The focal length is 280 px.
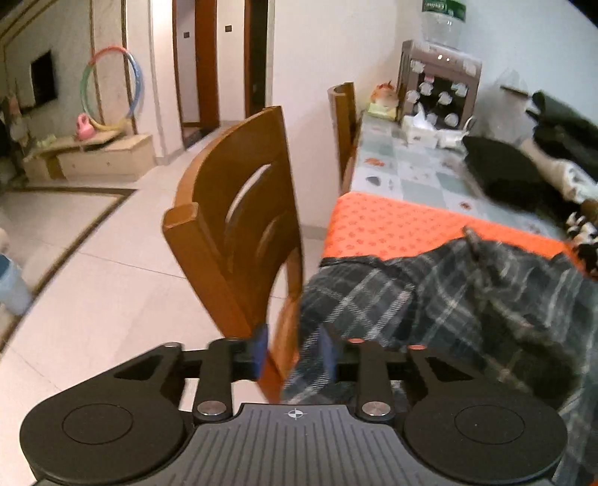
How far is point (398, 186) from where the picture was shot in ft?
1.705

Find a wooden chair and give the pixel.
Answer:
(232, 232)

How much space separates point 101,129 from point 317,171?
2.315 meters

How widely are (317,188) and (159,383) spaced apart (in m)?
1.389

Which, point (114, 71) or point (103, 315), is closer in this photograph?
point (103, 315)

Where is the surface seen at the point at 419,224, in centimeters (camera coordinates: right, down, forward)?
(20.3, -5.8, 42.4)

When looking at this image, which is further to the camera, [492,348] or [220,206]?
[220,206]

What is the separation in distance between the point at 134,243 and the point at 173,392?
5.798 feet

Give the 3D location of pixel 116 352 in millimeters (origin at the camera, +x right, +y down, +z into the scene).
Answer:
(-798, 410, 1014)

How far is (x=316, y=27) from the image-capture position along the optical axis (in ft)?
2.819

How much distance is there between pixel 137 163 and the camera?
6.854ft

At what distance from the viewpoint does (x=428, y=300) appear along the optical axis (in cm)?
29.2

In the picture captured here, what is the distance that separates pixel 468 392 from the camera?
5.9cm

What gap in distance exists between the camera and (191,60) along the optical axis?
2.630 metres

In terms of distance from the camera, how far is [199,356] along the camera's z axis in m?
0.093

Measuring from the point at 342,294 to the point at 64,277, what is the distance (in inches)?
71.12

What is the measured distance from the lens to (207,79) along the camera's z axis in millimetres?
2815

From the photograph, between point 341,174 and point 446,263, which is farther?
point 341,174
